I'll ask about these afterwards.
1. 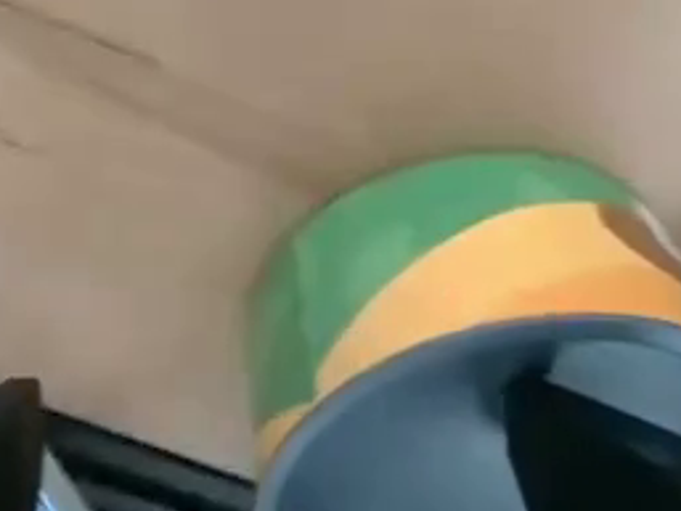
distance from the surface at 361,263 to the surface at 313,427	0.019 meters
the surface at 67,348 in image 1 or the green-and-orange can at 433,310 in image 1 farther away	the surface at 67,348 in image 1
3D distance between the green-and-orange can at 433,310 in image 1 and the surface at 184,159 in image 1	0.037 meters
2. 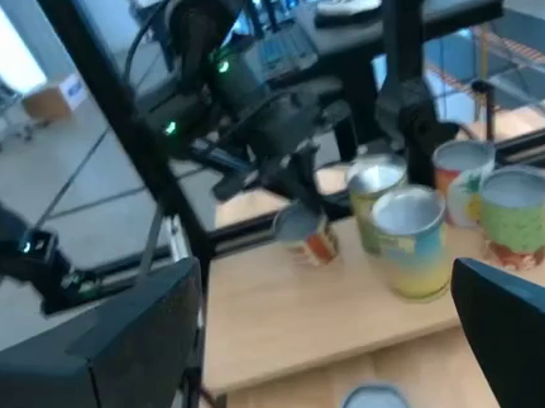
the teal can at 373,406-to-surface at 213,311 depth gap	0.133 meters
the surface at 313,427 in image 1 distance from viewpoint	0.093 meters
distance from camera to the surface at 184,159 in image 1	0.105 meters
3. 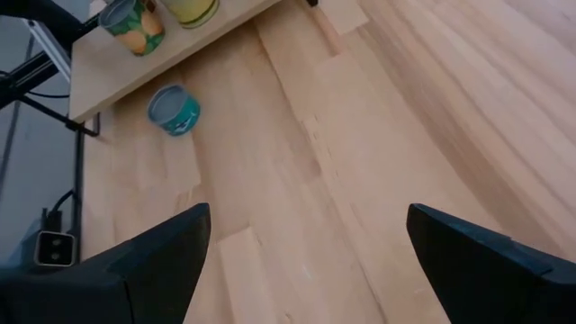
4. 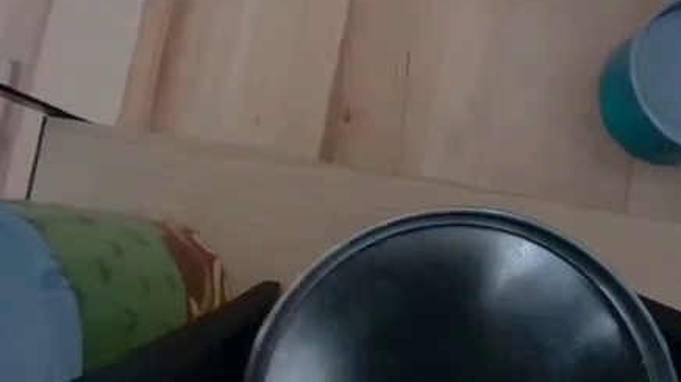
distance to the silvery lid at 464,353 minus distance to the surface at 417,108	-0.150 meters
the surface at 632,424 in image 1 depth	0.096 meters
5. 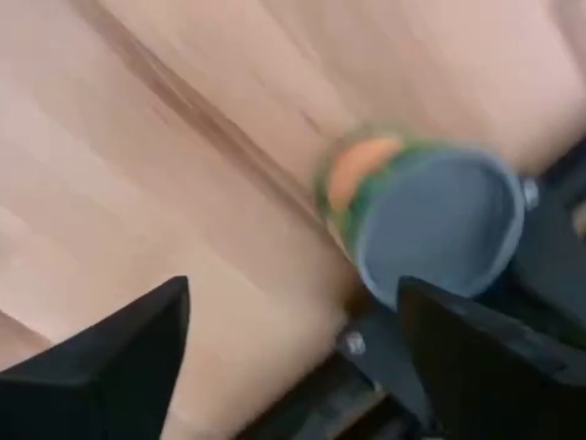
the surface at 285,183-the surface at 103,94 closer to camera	the surface at 103,94
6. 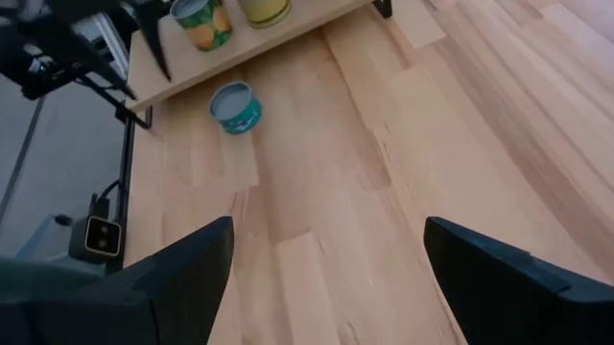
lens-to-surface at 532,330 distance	0.064 meters
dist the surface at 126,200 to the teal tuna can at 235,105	0.202 meters
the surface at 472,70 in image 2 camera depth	2.718 meters
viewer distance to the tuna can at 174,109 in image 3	0.390 meters
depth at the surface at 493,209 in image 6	0.276 meters
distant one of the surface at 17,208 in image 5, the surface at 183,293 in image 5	the surface at 17,208 in image 5
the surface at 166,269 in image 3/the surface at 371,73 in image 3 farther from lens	the surface at 371,73 in image 3
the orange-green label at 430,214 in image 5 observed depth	0.156 meters
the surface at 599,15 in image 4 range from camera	0.224 meters
